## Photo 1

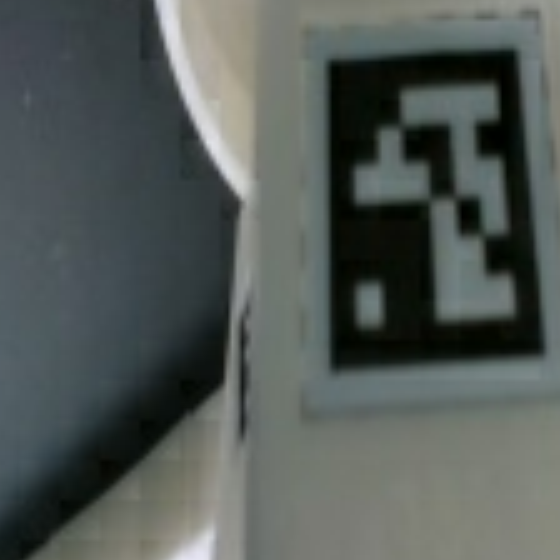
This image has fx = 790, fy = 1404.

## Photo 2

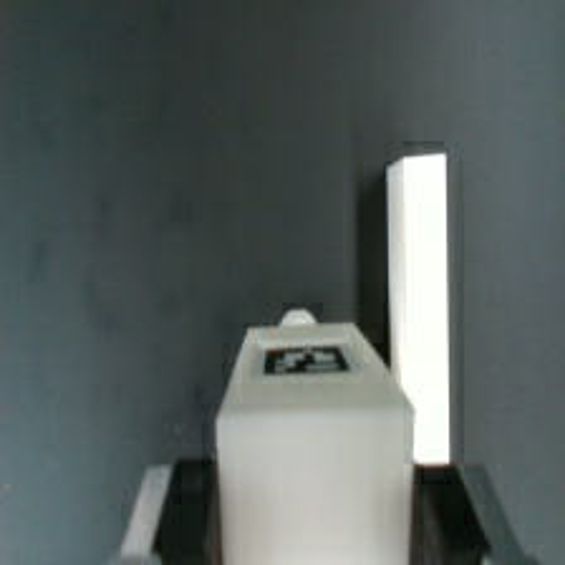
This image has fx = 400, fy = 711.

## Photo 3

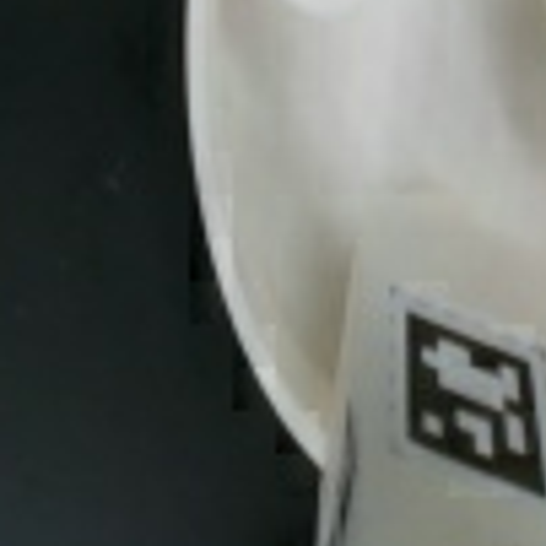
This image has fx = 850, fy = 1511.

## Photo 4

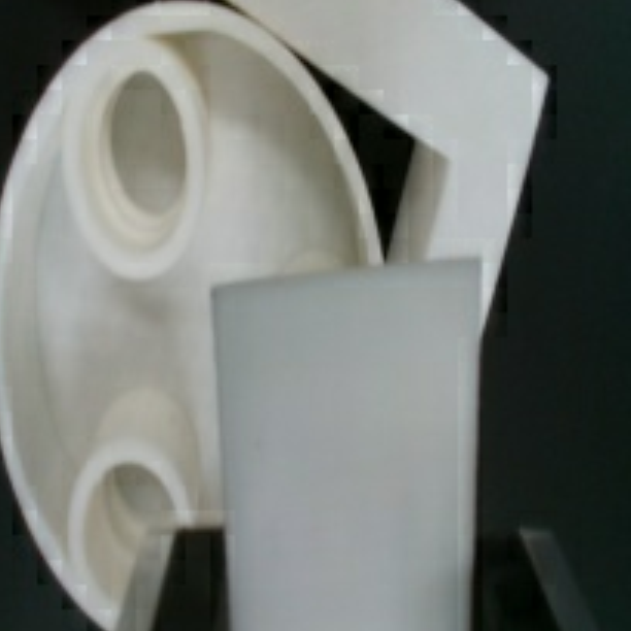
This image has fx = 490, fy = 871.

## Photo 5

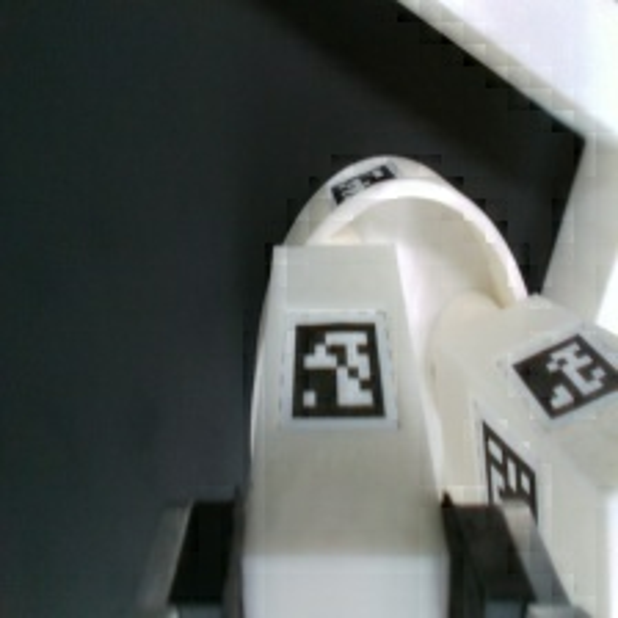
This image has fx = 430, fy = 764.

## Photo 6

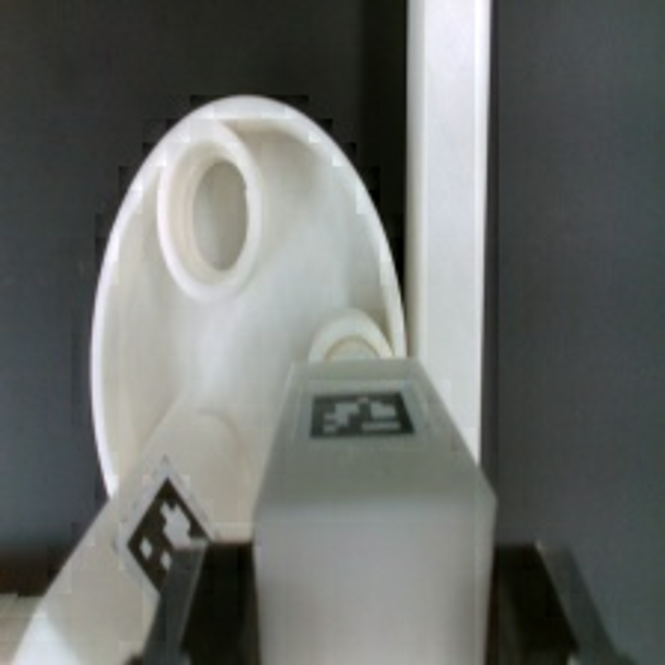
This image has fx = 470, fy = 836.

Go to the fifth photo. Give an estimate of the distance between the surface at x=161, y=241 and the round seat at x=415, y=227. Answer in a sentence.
The round seat at x=415, y=227 lies at a distance from the surface at x=161, y=241 of about 9.4 centimetres.
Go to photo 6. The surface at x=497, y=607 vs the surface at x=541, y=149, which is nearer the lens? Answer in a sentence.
Comparing how far the surface at x=497, y=607 and the surface at x=541, y=149 are from the camera, the nearer is the surface at x=497, y=607.
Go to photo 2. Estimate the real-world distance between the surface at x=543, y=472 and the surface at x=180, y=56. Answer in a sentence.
Taking depth into account, the surface at x=543, y=472 and the surface at x=180, y=56 are 24.6 centimetres apart.
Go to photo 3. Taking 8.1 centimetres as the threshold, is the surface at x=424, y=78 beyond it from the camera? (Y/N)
Y
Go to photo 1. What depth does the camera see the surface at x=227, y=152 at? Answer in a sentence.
Seen from the camera, the surface at x=227, y=152 lies at a depth of 17.4 centimetres.
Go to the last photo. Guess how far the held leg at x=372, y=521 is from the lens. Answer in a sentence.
Measured from the camera, the held leg at x=372, y=521 is 7.5 centimetres away.
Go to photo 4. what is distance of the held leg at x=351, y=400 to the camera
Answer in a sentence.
The distance from the camera to the held leg at x=351, y=400 is 7.2 centimetres.
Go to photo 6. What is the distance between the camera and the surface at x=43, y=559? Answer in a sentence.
The image puts the surface at x=43, y=559 at a depth of 18.1 centimetres.
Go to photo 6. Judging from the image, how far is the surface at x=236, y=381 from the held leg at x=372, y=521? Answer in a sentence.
As the crow flies, the surface at x=236, y=381 to the held leg at x=372, y=521 is 10.5 centimetres.
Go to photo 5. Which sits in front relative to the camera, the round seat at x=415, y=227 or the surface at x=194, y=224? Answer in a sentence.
Out of the round seat at x=415, y=227 and the surface at x=194, y=224, closest to the camera is the round seat at x=415, y=227.
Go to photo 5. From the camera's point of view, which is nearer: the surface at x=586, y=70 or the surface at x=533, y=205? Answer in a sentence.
In the comparison between the surface at x=586, y=70 and the surface at x=533, y=205, the closer to the camera is the surface at x=586, y=70.
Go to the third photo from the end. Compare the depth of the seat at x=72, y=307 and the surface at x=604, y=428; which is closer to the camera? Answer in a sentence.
Between the surface at x=604, y=428 and the seat at x=72, y=307, the nearer to the camera turns out to be the seat at x=72, y=307.
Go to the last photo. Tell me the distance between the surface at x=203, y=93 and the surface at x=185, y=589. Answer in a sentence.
In the real scene, the surface at x=203, y=93 and the surface at x=185, y=589 are separated by 12.0 centimetres, point to point.
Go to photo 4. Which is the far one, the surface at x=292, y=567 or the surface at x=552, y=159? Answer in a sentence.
In terms of distance to the camera, between the surface at x=292, y=567 and the surface at x=552, y=159 the larger belongs to the surface at x=552, y=159.
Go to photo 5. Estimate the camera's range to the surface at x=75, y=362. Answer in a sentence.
The z-distance from the camera to the surface at x=75, y=362 is 17.0 centimetres.
